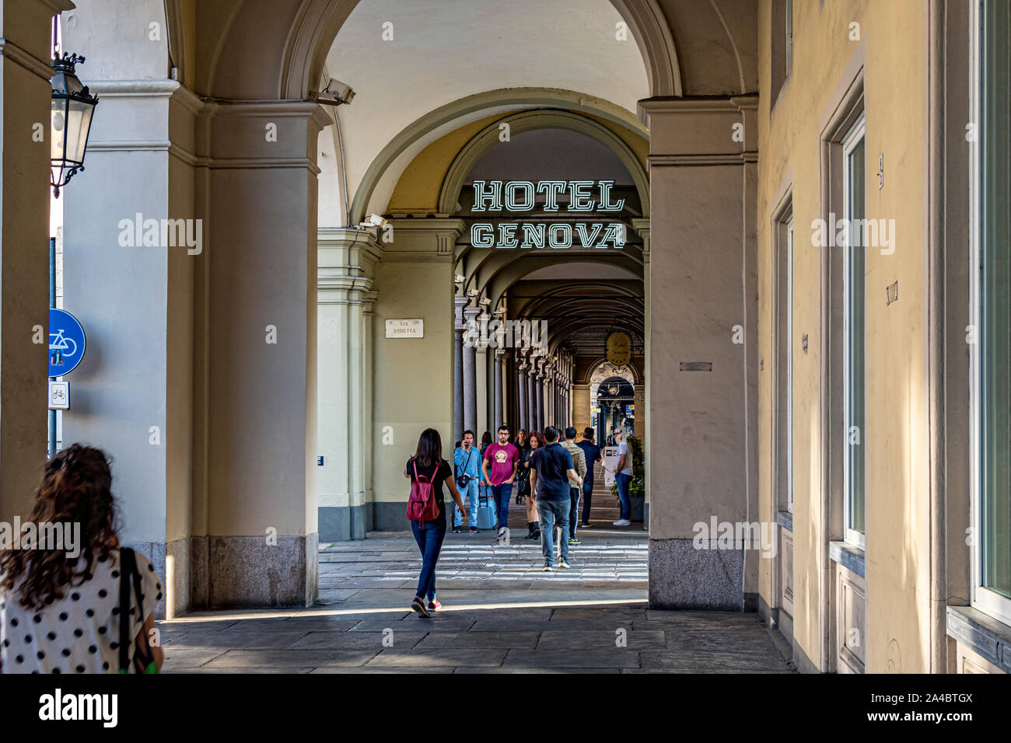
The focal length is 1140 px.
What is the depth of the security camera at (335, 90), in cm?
1104.7
